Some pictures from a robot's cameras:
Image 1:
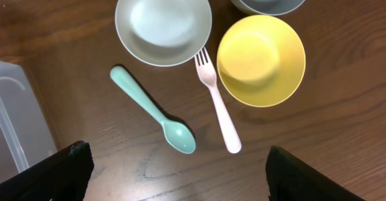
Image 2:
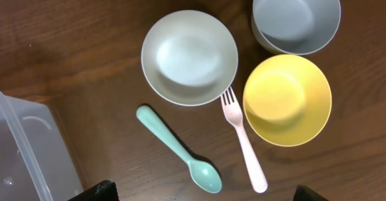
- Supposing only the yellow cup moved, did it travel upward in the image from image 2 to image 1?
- yes
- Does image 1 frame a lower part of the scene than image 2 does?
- yes
